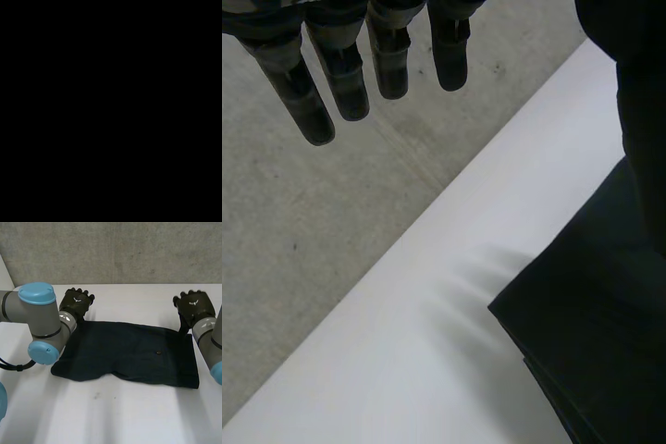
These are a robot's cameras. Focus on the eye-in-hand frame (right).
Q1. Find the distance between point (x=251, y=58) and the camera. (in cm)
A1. 46.7 centimetres

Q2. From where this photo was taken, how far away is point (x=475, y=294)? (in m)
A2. 0.297 metres

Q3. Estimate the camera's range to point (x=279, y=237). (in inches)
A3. 19.7 inches

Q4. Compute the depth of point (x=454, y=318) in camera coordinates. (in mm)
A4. 293 millimetres

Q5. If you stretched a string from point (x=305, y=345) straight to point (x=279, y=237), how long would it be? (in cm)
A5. 15.0 centimetres

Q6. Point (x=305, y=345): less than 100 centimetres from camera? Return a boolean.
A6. true

